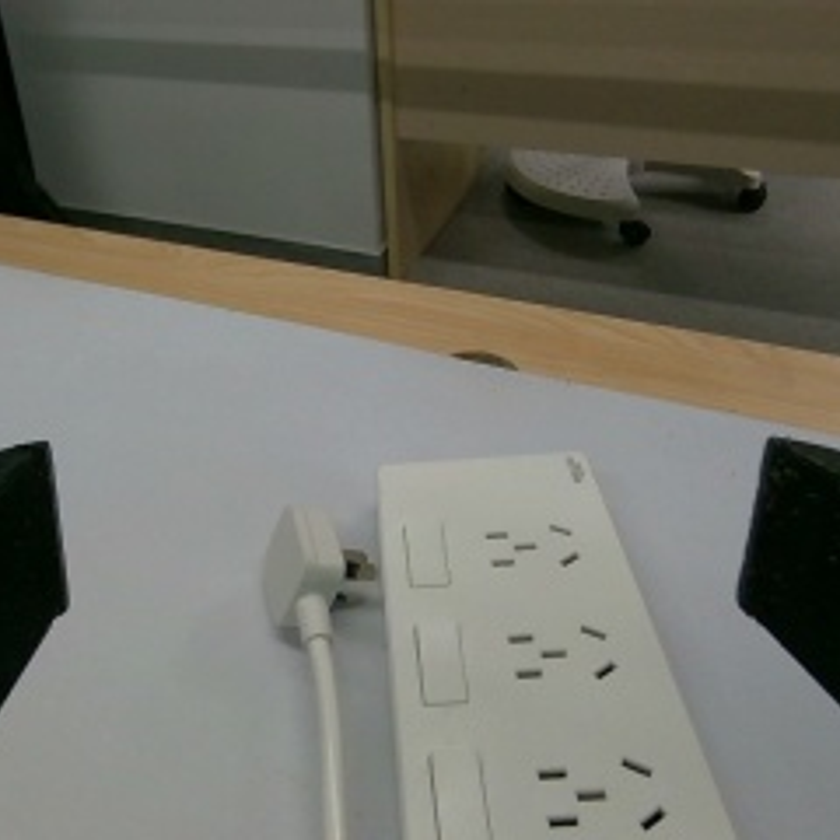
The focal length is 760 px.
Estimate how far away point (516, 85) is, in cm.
135.6
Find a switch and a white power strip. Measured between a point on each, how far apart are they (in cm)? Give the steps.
Switch: at (435, 635), depth ≈ 24.6 cm
White power strip: at (551, 750), depth ≈ 21.5 cm
Difference across the image ≈ 3.7 cm
Depth difference = 24.6 - 21.5 = 3.1 cm
Straight-line distance = √(difference across the image² + depth difference²) = √(3.7² + 3.1²) = 4.8 cm
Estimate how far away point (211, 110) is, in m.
1.60
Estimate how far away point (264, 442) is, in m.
0.37
